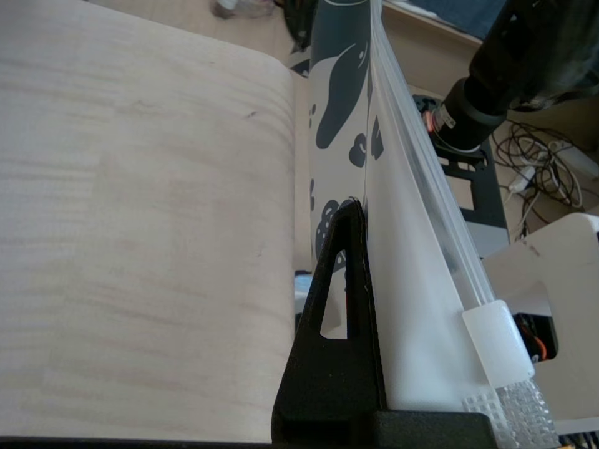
From the lens, point (x=253, y=92) is about 318 mm away.
Point (x=267, y=400) has a depth from the camera of 223 mm.
Between point (x=528, y=89) and point (x=581, y=263), the one closer to the camera is point (x=581, y=263).
Point (x=24, y=406) appears at a camera distance of 190 mm.
Measured from the camera, point (x=438, y=47) is 1342 mm away.
